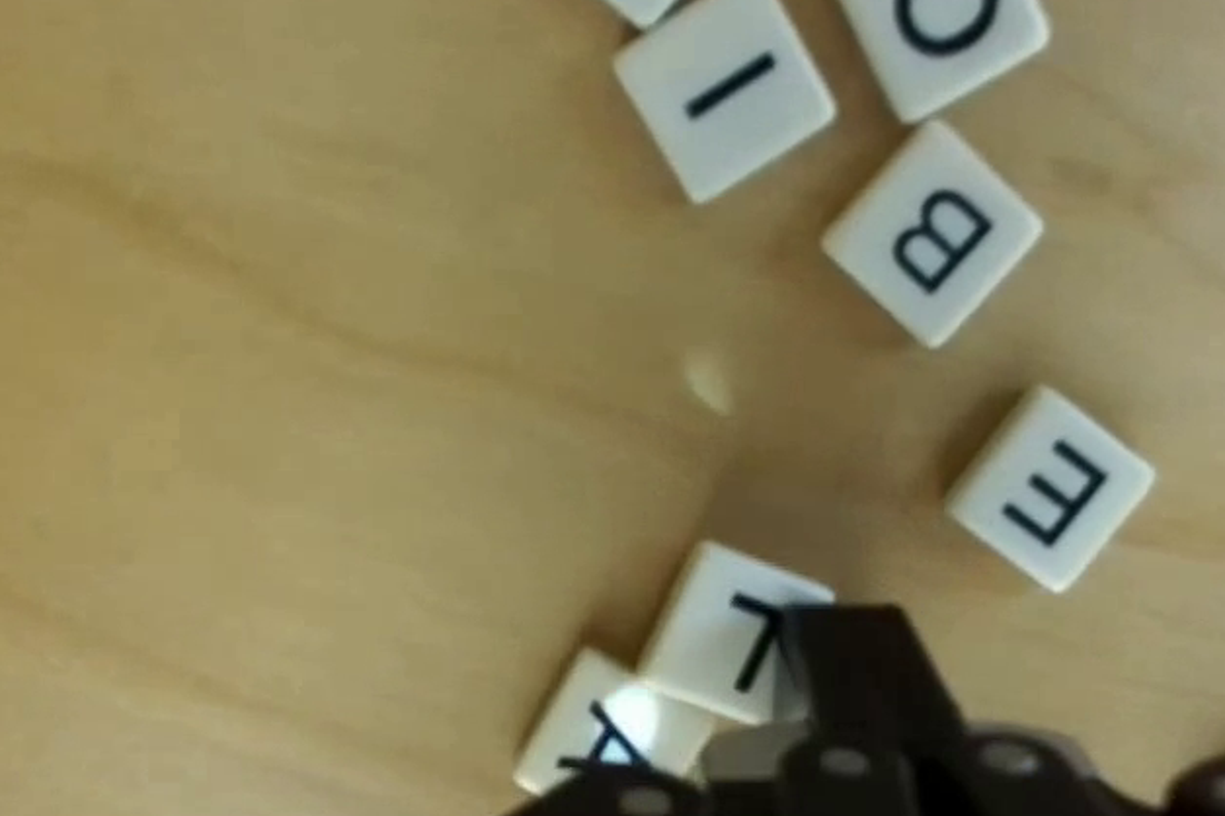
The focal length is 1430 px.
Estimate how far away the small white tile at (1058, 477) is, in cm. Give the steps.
Physical span ≈ 1.9 cm
Endpoints: (1000, 553), (1100, 425)
Span in the image = √((1100 - 1000)² + (553 - 425)²) = 162 px
Depth = focal length · physical span / span in the image = 1430 · 1.9 / 162 = 16.8 cm
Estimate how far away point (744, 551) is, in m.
0.172
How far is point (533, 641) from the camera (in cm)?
17.3
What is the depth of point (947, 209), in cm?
16.0
